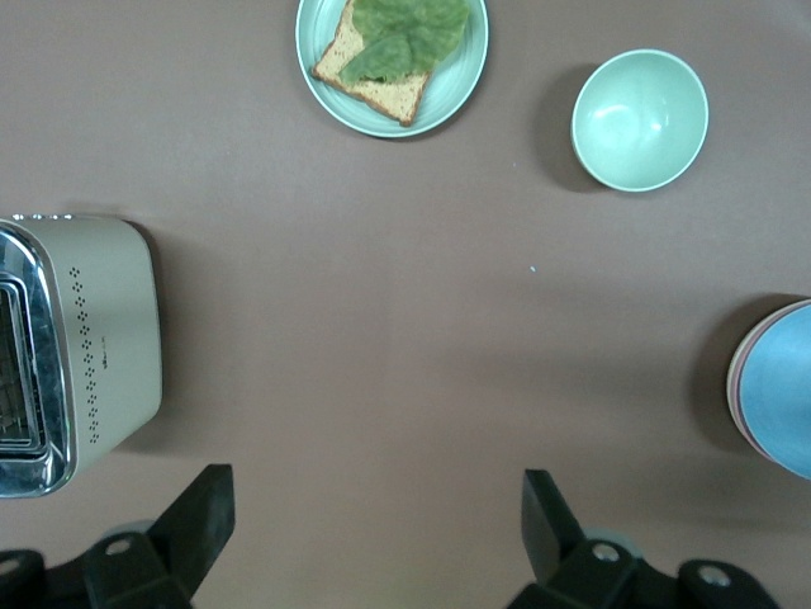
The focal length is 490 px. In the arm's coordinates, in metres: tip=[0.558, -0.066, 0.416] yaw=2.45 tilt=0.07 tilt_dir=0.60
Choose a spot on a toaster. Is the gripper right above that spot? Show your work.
Toaster: pixel (80, 330)
Where the gripper would land: (407, 308)
Gap right in the image ≈ -0.291 m
Gap up in the image ≈ 0.008 m, ignoring height (the point only appears below the landing spot because of the viewpoint)
Image right, in the arm's axes = (cos(yaw), sin(yaw)) = (cos(2.45), sin(2.45)) = (-0.770, 0.638)
Image up, in the arm's axes = (-sin(yaw), cos(yaw)) = (-0.638, -0.770)
Move = gap right × image right + gap up × image up = -0.291 × (-0.770, 0.638) + 0.008 × (-0.638, -0.770) = (0.219, -0.192) m
Goal = tip + move = (0.558, -0.066) + (0.219, -0.192) = (0.777, -0.258) m
Distance to move = √(0.219² + (-0.192)²) = 0.291 m
Lined up (within 0.02 m)? 0.291 ≥ 0.02, so no
